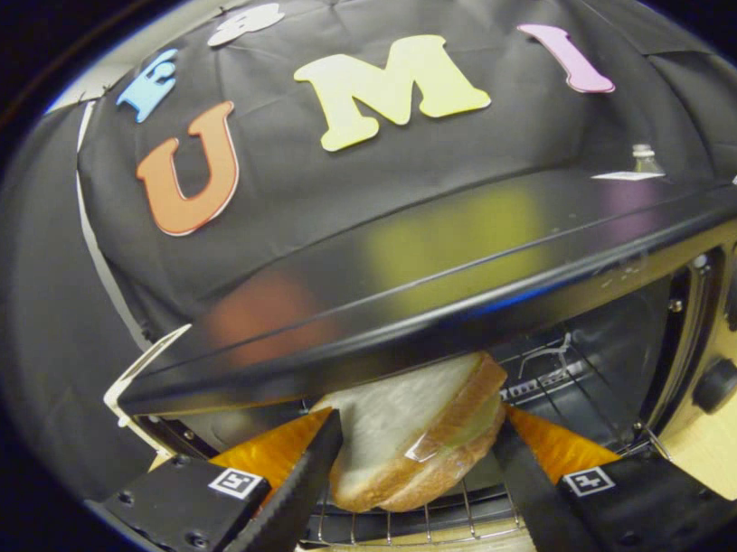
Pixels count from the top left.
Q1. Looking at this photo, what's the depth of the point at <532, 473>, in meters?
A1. about 0.064 meters

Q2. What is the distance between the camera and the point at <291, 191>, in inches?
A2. about 20.2 inches

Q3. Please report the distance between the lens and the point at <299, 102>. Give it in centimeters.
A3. about 48.0 centimeters

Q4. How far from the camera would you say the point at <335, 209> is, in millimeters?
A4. about 511 millimeters

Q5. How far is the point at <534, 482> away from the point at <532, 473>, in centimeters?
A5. about 0.6 centimeters

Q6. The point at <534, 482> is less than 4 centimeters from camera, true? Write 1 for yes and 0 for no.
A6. 0

